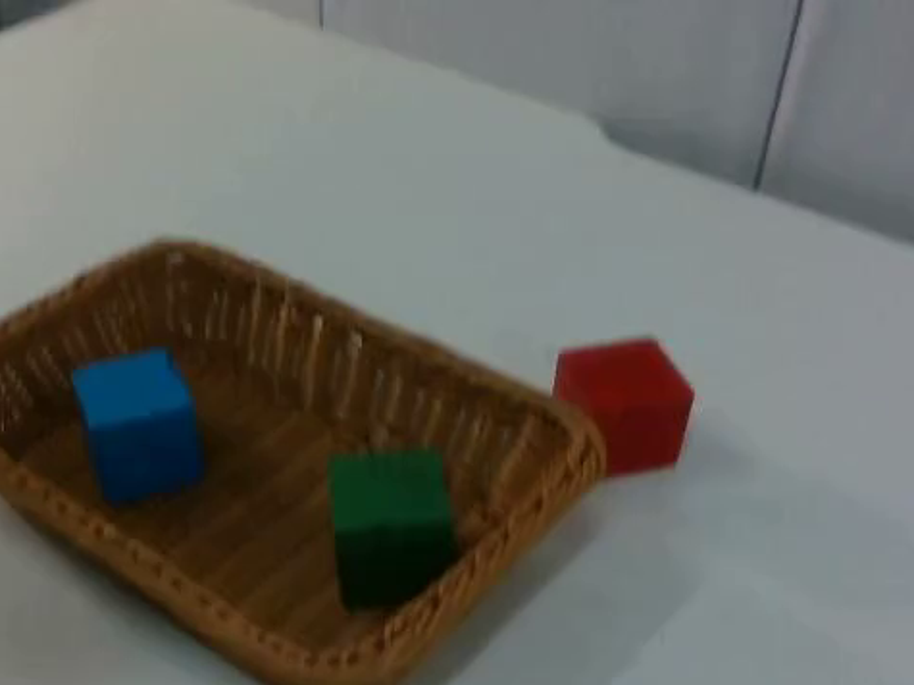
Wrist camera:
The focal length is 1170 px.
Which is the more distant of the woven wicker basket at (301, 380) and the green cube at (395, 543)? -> The woven wicker basket.
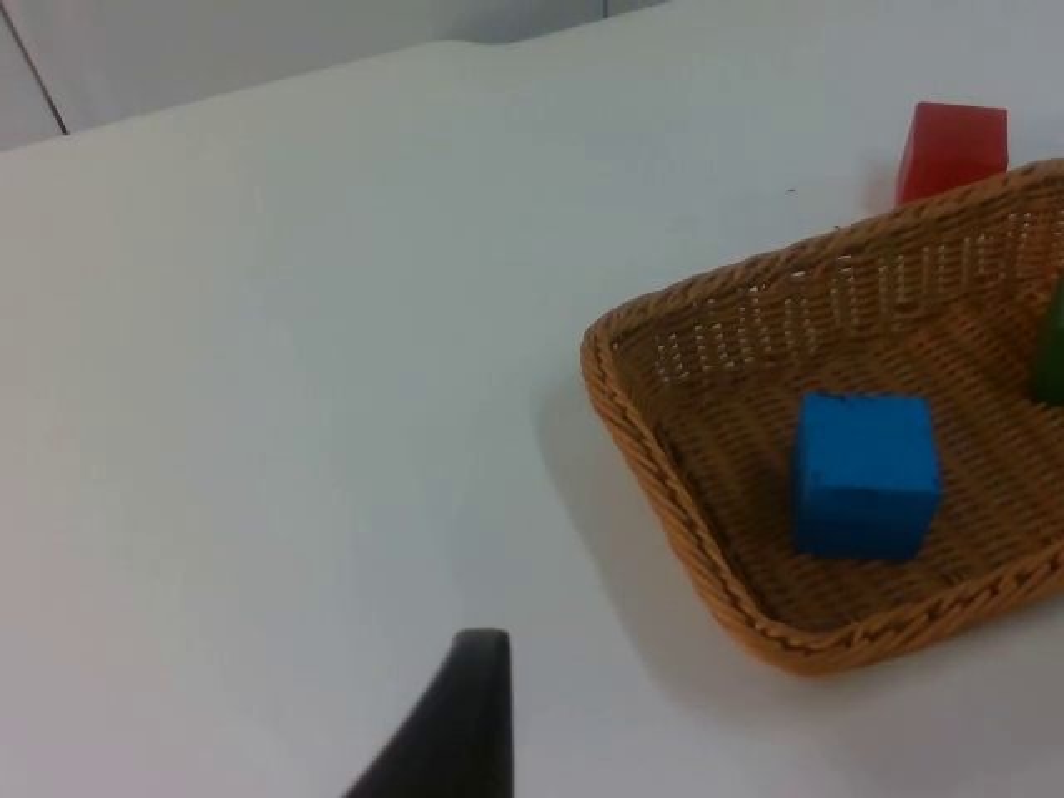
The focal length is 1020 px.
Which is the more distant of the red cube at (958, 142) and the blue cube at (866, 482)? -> The red cube.
